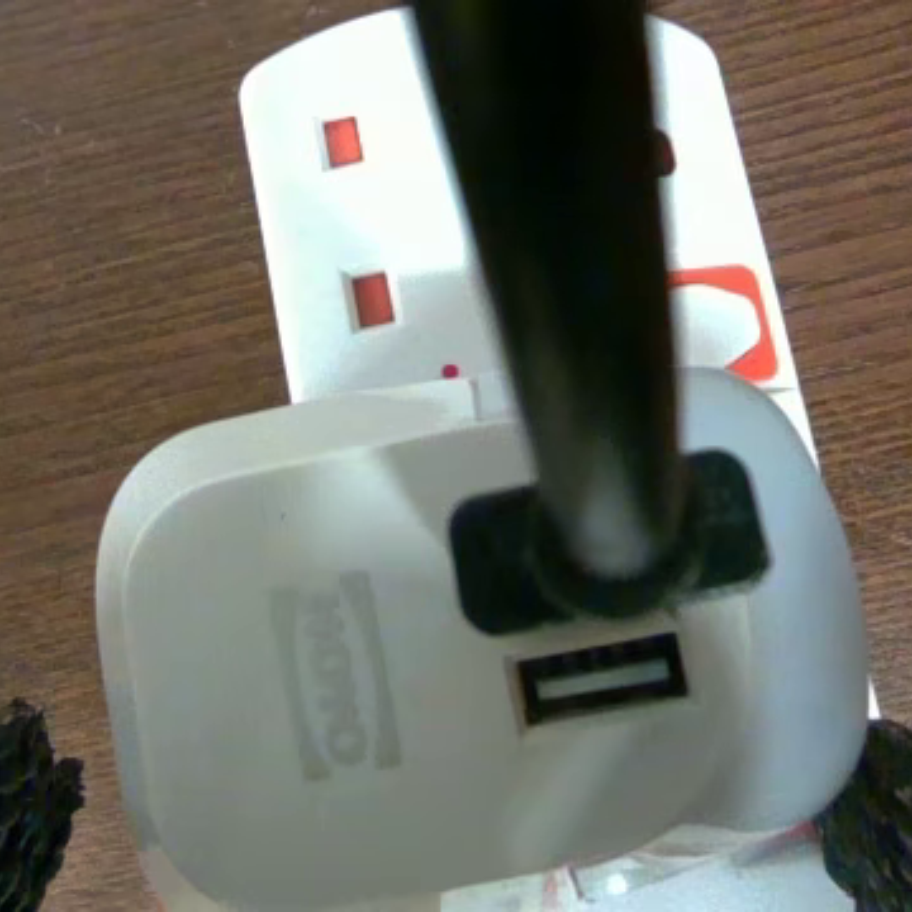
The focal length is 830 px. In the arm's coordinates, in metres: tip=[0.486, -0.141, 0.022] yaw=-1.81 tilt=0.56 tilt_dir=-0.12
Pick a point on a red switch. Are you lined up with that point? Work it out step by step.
Red switch: at (373, 300)
Spot straight below the gripper: (451, 754)
Offset right in the picture: about -0.011 m
Offset up in the picture: about 0.057 m
Picture right, in the arm's axes = (cos(yaw), sin(yaw)) = (cos(-1.81), sin(-1.81)) = (-0.237, -0.972)
Picture up, in the arm's axes = (-sin(yaw), cos(yaw)) = (0.972, -0.237)
Move = offset right * picture right + offset up * picture up = -0.011 * (-0.237, -0.972) + 0.057 * (0.972, -0.237) = (0.058, -0.003) m
Goal = tip + move = (0.486, -0.141) + (0.058, -0.003) = (0.544, -0.144) m
Length of the move = sqrt(0.058^2 + (-0.003)^2) = 0.058 m
Lined up (within 0.02 m)? 0.058 >= 0.02, so no
